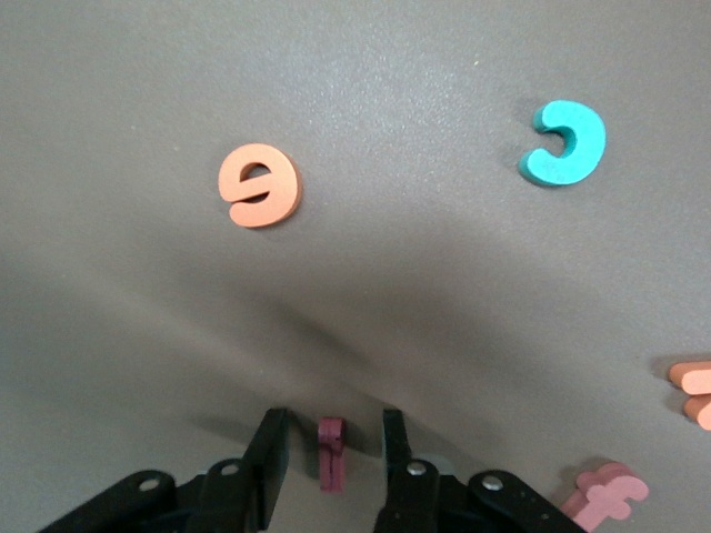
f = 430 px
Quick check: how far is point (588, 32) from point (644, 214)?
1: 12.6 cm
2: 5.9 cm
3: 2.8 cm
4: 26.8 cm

2

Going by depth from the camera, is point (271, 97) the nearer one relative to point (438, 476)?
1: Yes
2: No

2

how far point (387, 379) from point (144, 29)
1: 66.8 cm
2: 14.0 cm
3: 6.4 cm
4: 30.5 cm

2

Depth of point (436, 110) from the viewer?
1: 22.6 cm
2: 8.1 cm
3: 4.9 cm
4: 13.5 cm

4

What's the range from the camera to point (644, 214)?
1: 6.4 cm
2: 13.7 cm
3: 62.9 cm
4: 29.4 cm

2

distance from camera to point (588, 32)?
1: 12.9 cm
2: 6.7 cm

1

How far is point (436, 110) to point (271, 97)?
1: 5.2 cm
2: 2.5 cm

1

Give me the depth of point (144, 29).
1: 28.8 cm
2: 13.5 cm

2

